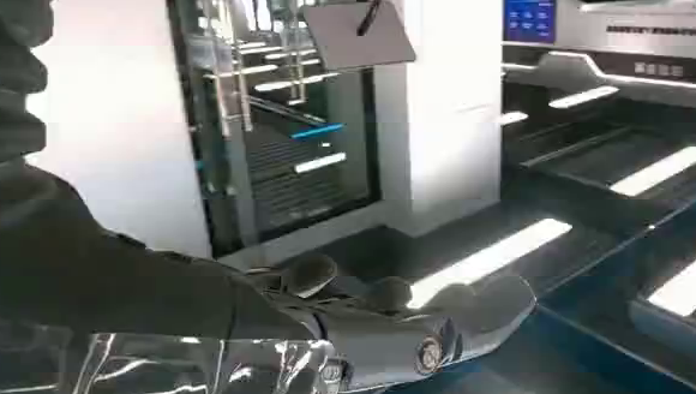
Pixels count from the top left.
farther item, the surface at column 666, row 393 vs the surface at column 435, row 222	surface at column 435, row 222
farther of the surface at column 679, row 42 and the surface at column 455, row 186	surface at column 679, row 42
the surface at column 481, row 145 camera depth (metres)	4.4
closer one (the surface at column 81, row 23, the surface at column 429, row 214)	surface at column 81, row 23
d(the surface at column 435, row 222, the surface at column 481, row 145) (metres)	0.8
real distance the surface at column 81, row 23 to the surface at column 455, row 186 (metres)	2.9
